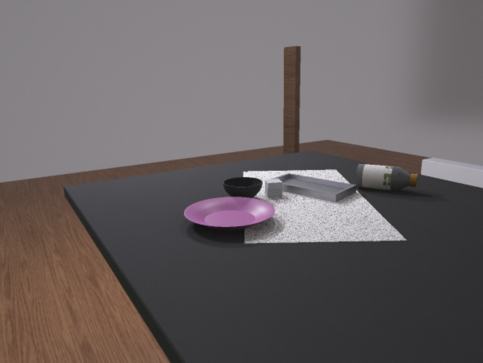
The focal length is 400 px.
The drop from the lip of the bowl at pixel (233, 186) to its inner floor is 3.4 cm.
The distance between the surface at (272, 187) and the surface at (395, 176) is 27.9 cm.
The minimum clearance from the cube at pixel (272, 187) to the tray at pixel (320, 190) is 1.3 cm.
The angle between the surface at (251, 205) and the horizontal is 26 deg.
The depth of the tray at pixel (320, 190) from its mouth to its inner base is 1.1 cm.
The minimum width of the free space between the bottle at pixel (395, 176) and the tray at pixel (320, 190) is 2.4 cm.
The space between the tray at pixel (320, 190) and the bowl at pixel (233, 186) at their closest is 5.9 cm.
